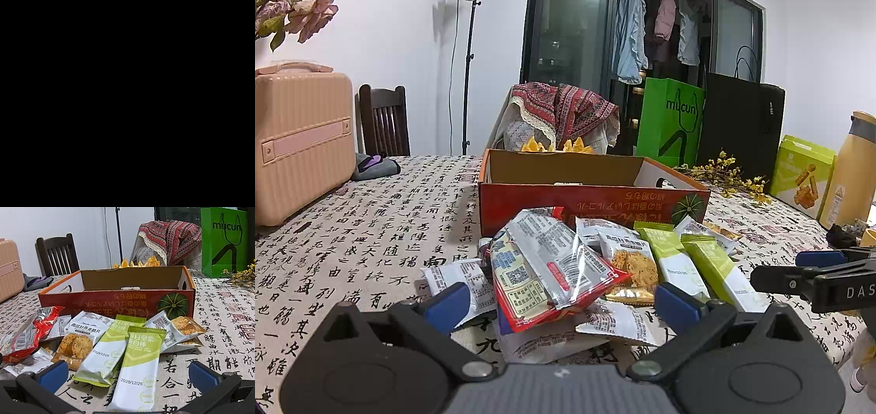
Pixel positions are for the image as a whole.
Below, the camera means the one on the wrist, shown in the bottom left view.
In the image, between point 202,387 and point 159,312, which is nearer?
point 202,387

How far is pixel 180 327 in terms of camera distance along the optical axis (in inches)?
10.84

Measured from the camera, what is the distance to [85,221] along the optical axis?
5.262ft

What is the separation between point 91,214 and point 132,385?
6.158 ft

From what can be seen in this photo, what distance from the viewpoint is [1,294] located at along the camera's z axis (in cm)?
58.9

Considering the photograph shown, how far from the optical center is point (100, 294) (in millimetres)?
344

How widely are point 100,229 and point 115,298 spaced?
184.1cm

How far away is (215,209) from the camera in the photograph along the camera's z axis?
52.7cm

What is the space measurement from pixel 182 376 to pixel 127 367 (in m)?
0.074

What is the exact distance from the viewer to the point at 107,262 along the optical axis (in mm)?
2109

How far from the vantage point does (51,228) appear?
1108 mm

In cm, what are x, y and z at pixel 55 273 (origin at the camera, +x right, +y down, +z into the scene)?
(-46.9, -24.5, 112.9)

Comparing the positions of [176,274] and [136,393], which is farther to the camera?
[176,274]

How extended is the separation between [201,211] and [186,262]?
69.1 cm

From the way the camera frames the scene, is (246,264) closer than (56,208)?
Yes

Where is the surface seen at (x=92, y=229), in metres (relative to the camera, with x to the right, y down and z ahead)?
(-0.358, -0.834, 1.735)

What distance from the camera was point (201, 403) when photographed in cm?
6.1
